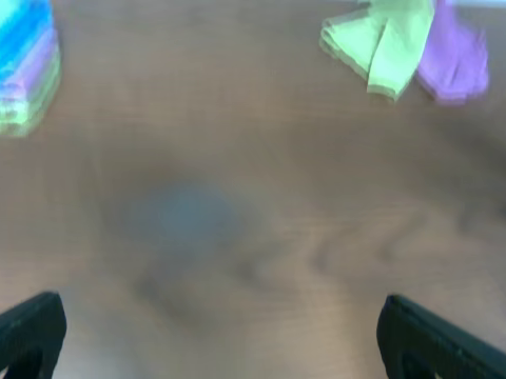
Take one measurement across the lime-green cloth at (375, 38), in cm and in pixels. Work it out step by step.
Real size ≈ 18.9 cm
Edges: (323, 23), (421, 52)
Size in the image = √((421 − 323)² + (52 − 23)²) = 102 px
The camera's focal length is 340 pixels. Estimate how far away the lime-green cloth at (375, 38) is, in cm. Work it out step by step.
Depth = focal length × real size ÷ size in the image = 340 × 18.9 ÷ 102 = 63.0 cm
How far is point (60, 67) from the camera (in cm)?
50.2
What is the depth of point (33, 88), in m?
0.431
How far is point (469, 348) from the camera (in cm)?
6.3
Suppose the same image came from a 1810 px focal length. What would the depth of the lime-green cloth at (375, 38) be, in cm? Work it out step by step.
Depth = focal length × real size ÷ size in the image = 1810 × 18.9 ÷ 102 = 335.4 cm
